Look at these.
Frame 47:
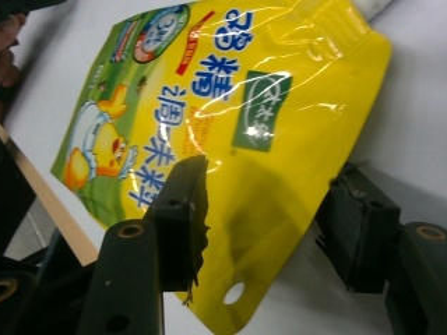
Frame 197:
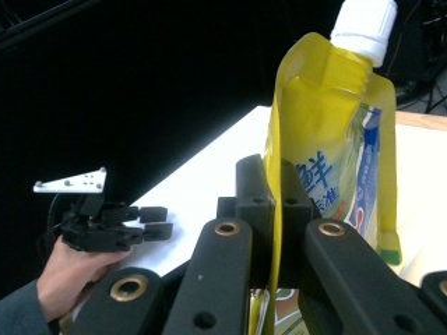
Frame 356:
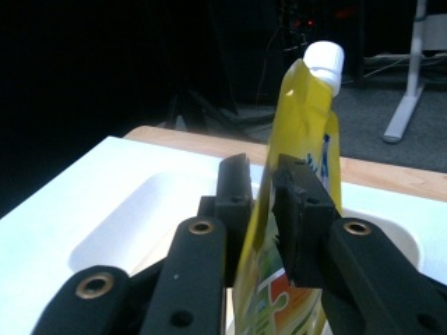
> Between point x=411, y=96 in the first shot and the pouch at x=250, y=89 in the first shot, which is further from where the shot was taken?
The pouch at x=250, y=89 in the first shot
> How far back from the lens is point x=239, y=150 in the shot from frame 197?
22.2 inches
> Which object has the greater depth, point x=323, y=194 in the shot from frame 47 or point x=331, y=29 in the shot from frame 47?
Point x=331, y=29 in the shot from frame 47
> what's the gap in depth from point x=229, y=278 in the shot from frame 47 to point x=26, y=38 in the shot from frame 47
11.6 inches
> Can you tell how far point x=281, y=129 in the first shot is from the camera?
4.8 inches
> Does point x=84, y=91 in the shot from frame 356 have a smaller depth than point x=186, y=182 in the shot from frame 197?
No
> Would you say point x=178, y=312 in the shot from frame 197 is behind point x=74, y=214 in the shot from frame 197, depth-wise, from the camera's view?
No
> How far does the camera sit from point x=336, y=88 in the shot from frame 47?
4.5 inches
